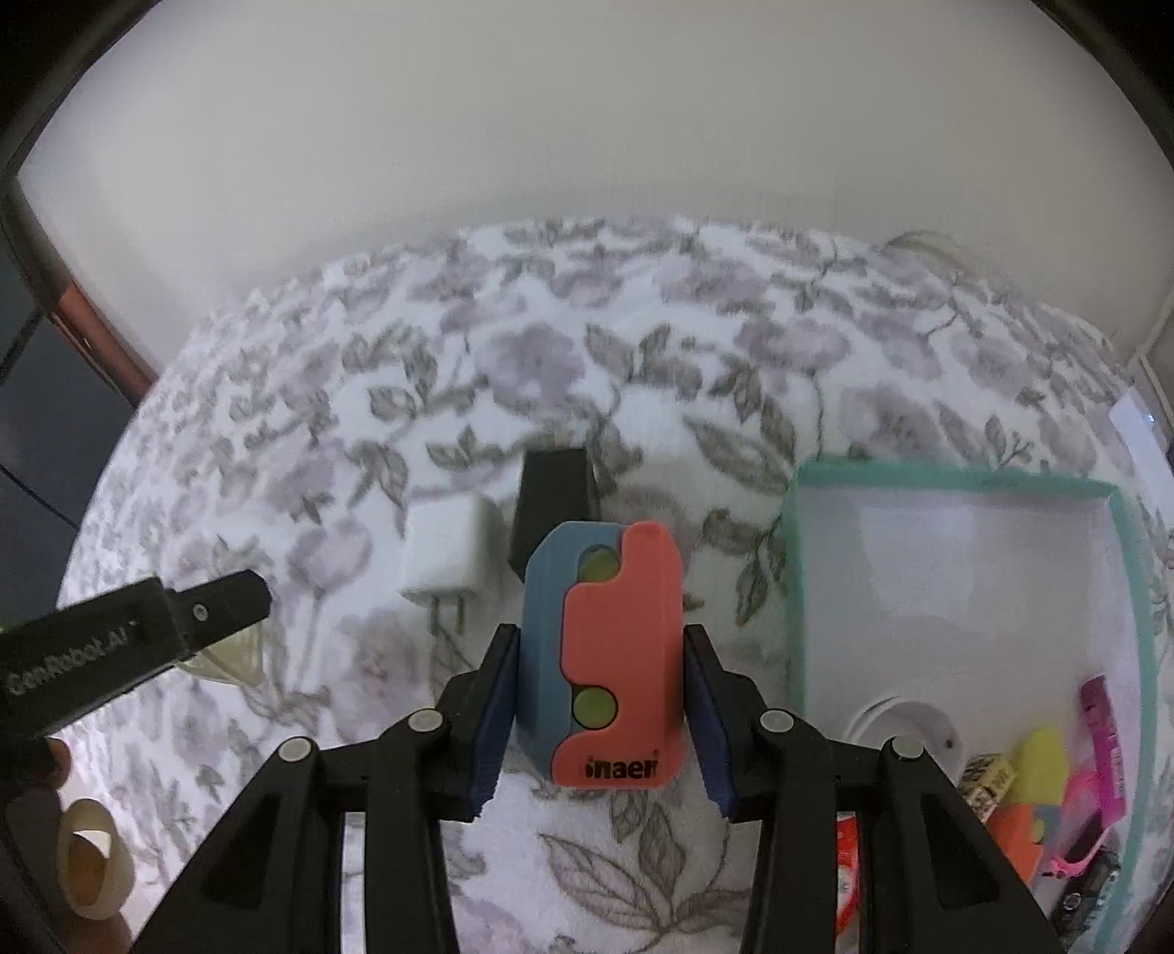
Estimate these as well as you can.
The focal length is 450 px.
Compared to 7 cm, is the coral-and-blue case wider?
no
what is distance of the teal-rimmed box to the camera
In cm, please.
~15.0 cm
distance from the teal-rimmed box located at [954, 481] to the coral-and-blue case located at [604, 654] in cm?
~16.9 cm
